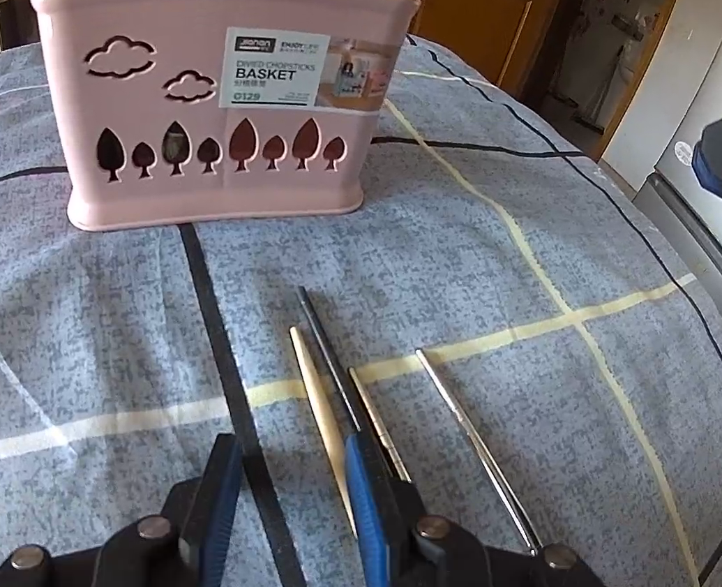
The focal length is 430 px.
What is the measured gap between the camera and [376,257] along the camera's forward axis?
0.189 meters

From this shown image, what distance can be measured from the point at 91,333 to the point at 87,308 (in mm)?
12

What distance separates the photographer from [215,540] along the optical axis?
7.3 centimetres

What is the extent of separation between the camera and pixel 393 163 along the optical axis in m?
0.251

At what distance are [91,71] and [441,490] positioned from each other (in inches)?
7.37

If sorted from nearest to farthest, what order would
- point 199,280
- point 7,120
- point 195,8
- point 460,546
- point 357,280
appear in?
1. point 460,546
2. point 195,8
3. point 199,280
4. point 357,280
5. point 7,120

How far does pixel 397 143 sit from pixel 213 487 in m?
0.239

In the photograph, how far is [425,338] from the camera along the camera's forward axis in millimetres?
167

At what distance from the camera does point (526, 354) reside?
0.577 ft

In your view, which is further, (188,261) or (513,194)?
(513,194)

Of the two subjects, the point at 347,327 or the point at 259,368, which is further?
the point at 347,327

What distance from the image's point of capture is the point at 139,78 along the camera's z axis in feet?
0.411

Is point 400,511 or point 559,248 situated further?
point 559,248

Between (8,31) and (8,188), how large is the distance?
43.35 inches

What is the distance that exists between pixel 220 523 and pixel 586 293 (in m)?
0.219

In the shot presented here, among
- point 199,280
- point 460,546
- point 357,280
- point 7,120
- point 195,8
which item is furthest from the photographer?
point 7,120

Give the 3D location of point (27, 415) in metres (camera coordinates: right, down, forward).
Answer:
(-0.103, 0.037, 0.100)

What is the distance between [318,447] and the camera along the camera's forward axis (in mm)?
125

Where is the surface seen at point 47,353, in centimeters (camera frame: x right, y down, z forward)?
(-10.5, 1.8, 11.6)

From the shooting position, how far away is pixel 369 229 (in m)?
0.200

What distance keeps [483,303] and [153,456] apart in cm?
14.7

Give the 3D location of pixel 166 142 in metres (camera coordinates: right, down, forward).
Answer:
(-0.075, -0.063, 0.152)

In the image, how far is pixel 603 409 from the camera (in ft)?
0.555
